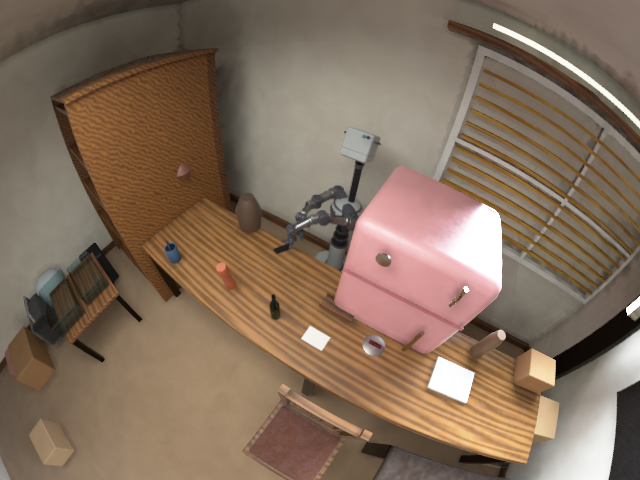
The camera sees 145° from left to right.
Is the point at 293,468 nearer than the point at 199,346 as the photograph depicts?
Yes

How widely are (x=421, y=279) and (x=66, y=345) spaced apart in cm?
338.3

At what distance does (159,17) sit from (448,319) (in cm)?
373.6

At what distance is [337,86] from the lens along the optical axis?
1699 mm

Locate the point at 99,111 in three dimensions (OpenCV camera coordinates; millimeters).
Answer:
(-1286, -750, 934)

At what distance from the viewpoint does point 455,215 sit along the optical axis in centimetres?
111.3

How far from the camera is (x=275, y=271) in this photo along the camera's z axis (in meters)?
1.688

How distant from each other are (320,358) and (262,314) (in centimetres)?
43.8

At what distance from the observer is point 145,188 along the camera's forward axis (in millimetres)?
1520

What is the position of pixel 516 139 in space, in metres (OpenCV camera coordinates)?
(1.309, -0.669, 1.230)

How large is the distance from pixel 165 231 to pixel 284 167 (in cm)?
134.0

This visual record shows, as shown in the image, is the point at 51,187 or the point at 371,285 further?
the point at 51,187

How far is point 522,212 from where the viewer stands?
1390 mm

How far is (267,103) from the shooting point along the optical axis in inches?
83.28

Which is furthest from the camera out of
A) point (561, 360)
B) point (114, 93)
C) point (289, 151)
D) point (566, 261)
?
point (289, 151)

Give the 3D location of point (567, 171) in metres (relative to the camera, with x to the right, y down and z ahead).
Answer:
(1.705, -0.472, 1.094)

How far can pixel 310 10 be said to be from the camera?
1344mm

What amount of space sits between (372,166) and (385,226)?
3.791 ft

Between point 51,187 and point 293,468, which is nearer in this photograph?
point 293,468

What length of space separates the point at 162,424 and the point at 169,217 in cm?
177.8

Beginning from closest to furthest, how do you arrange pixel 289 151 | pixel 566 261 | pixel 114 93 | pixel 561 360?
1. pixel 114 93
2. pixel 561 360
3. pixel 566 261
4. pixel 289 151

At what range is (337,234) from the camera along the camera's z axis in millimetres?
2060

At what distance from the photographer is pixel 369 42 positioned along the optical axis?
1351 mm
